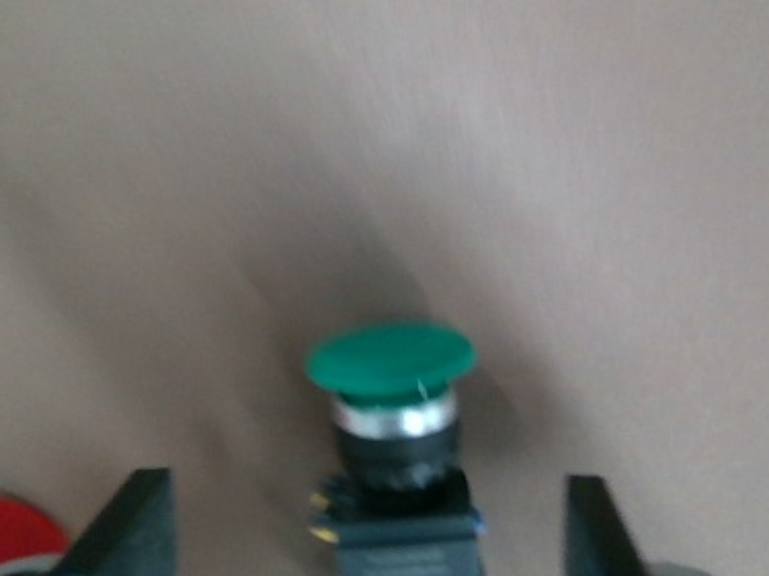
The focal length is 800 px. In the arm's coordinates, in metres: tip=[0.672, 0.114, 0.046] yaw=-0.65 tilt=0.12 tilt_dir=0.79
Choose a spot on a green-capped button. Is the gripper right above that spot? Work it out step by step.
Green-capped button: at (396, 365)
Spot straight below the gripper: (378, 474)
Error right in the picture ≈ 0.004 m
Error up in the picture ≈ 0.024 m
Picture right, in the arm's axes = (cos(yaw), sin(yaw)) = (cos(-0.65), sin(-0.65)) = (0.796, -0.605)
Picture up, in the arm's axes = (-sin(yaw), cos(yaw)) = (0.605, 0.796)
Move = error right * picture right + error up * picture up = 0.004 * (0.796, -0.605) + 0.024 * (0.605, 0.796) = (0.018, 0.017) m
Goal = tip + move = (0.672, 0.114) + (0.018, 0.017) = (0.690, 0.131) m
Distance to move = sqrt(0.018^2 + 0.017^2) = 0.025 m
Lined up (within 0.02 m)? 0.025 >= 0.02, so no
